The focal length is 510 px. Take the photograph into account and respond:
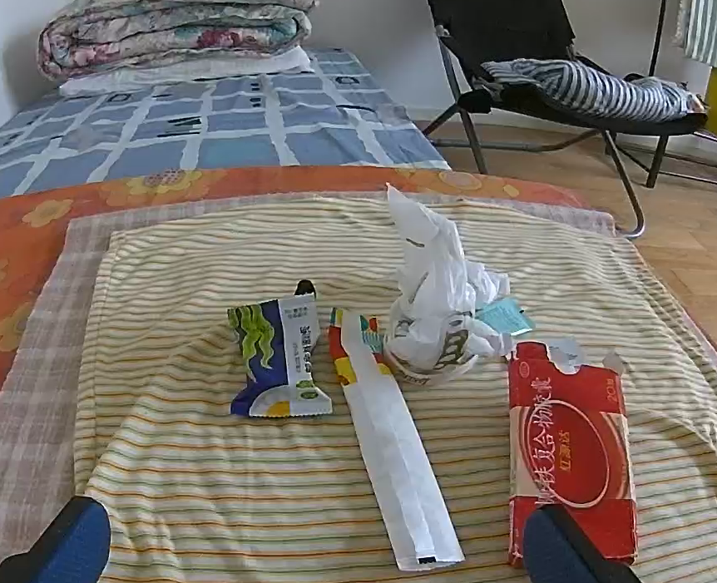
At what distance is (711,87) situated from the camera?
65.29 inches

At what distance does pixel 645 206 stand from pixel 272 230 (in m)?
1.480

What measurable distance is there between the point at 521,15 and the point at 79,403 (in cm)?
173.8

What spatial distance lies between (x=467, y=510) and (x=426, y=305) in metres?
0.129

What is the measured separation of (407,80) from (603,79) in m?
1.003

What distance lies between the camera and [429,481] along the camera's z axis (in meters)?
0.285

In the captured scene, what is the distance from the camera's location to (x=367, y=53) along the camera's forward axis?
178.0 centimetres

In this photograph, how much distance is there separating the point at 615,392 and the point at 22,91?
1.585 m

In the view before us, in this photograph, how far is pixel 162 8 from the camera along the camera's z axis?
1116mm

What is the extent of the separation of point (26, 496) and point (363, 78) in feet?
4.140

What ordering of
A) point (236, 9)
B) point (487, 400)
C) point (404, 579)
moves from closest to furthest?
point (404, 579) → point (487, 400) → point (236, 9)

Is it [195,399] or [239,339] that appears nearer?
[195,399]

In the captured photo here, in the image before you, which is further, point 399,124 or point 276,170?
point 399,124

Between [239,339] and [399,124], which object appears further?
[399,124]

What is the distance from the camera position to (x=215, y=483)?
0.280m

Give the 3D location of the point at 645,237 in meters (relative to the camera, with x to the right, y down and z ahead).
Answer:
(0.840, -0.182, 1.336)

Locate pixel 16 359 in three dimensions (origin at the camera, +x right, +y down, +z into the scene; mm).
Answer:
(-278, 48, 348)

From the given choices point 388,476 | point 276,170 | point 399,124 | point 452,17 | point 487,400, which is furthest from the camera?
point 452,17

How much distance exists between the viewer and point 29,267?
47.0 cm

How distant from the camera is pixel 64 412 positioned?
1.025 feet

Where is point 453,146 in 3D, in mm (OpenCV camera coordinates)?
(336, -510, 1732)

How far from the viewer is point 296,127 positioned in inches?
35.04

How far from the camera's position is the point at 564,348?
1.342ft
